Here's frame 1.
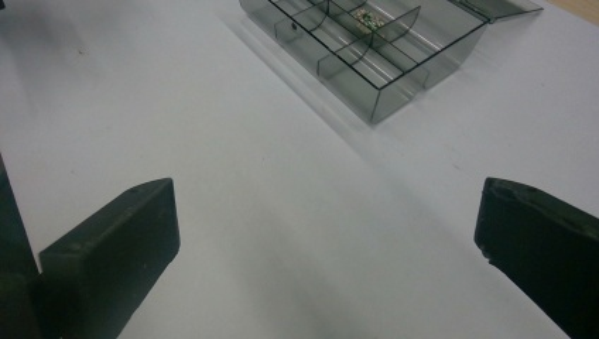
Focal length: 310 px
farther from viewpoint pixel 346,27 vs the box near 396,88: pixel 346,27
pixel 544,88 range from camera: 25.8 centimeters
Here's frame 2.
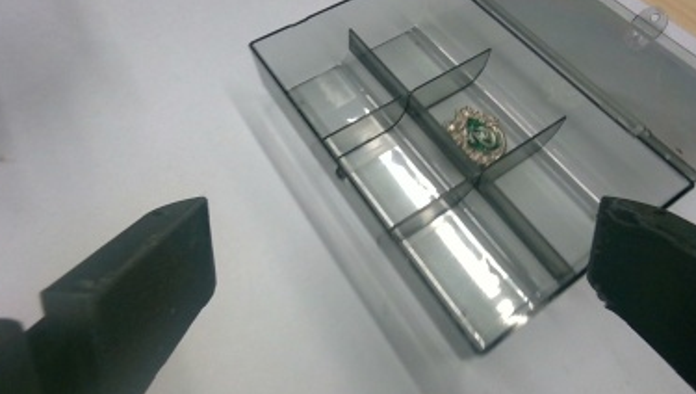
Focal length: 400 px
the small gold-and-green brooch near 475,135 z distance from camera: 22.9 centimeters
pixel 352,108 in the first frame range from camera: 24.9 centimeters
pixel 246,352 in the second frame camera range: 18.7 centimeters
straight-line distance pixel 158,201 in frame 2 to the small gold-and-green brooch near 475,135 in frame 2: 18.1 centimeters
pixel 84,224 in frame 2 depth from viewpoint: 21.9 centimeters
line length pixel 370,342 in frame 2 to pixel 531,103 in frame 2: 16.9 centimeters
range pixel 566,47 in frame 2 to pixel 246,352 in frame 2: 26.7 centimeters
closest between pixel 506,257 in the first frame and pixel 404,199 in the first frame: pixel 506,257 in the first frame
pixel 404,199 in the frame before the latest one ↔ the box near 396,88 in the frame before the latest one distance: 7.7 centimeters
